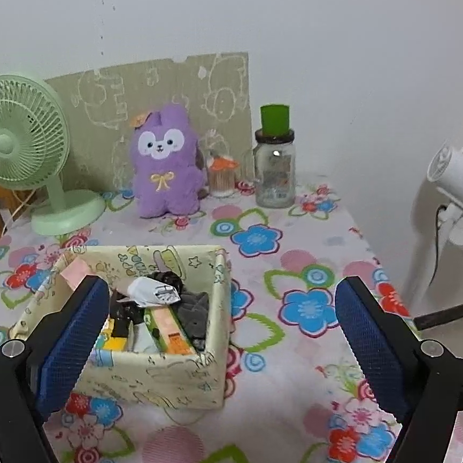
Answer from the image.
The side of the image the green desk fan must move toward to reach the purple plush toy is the right.
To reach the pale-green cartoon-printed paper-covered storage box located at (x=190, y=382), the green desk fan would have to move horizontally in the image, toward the right.
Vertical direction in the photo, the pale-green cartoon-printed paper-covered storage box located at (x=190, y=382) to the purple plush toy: up.
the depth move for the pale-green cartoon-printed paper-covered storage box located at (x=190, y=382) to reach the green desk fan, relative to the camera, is farther
